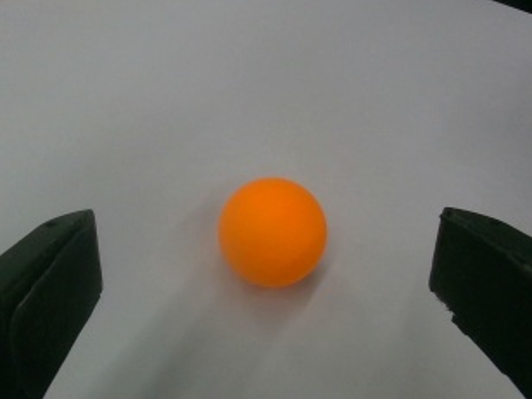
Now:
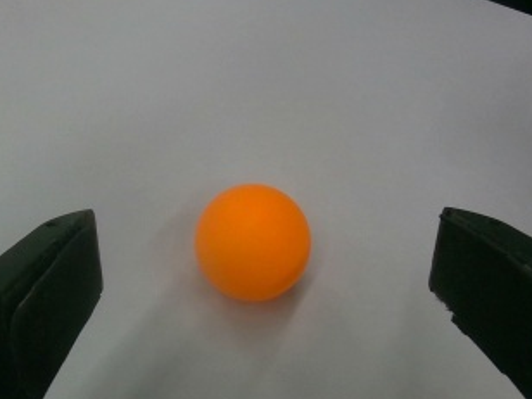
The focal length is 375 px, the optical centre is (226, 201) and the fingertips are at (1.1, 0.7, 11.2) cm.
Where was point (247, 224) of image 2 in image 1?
[268, 215]
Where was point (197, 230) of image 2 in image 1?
[220, 221]
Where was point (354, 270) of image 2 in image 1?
[366, 261]
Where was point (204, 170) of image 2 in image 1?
[222, 166]
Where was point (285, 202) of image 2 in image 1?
[303, 195]
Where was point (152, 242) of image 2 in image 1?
[172, 235]
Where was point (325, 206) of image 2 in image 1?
[339, 201]
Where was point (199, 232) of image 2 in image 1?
[222, 222]
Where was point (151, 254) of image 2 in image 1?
[171, 246]
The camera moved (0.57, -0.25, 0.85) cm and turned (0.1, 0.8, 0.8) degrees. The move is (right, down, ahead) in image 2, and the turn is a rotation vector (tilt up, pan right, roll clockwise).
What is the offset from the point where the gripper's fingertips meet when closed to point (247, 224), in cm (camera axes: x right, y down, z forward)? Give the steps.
Same point in image 1: (268, 215)
Lens distortion: small
Corrected for the turn = (268, 215) rotated by (-0.1, -0.8, -0.8) degrees = (263, 215)
Parallax in x = 263 - 247 = 16 px
Pixels from centre = 263 - 226 = 37 px
Depth = (focal length × move right - pixels from centre × move ahead) / parallax = (375 × 0.57 - 37 × 0.85) / 16 = (213.75 - 31.45) / 16 = 182.3 / 16 = 11.4 cm
Right of the camera = (x - centre x) × depth / focal length = (247 - 226) × 11.4 / 375 = 0.6 cm
Down from the camera = (y - centre y) × depth / focal length = (224 - 201) × 11.4 / 375 = 0.7 cm
Offset = (right, down, depth) - fingertips = (0.6, 0.7, 11.4) - (1.1, 0.7, 11.2) = (-0.5, 0.0, 0.2) cm
Would closing now pinch that exact spot? yes
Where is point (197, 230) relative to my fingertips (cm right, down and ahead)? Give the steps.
Same point in image 1: (220, 221)
Lens distortion: small
Corrected for the turn = (220, 221) rotated by (-0.1, -0.8, -0.8) degrees = (215, 222)
Parallax in x = 215 - 197 = 18 px
Pixels from centre = 215 - 226 = -11 px
Depth = (focal length × move right - pixels from centre × move ahead) / parallax = (375 × 0.57 - (-11) × 0.85) / 18 = (213.75 - (-9.35)) / 18 = 223.1 / 18 = 12.4 cm
Right of the camera = (x - centre x) × depth / focal length = (197 - 226) × 12.4 / 375 = -1.0 cm
Down from the camera = (y - centre y) × depth / focal length = (230 - 201) × 12.4 / 375 = 1.0 cm
Offset = (right, down, depth) - fingertips = (-1.0, 1.0, 12.4) - (1.1, 0.7, 11.2) = (-2.1, 0.3, 1.2) cm
Would closing now pinch that exact spot? maybe
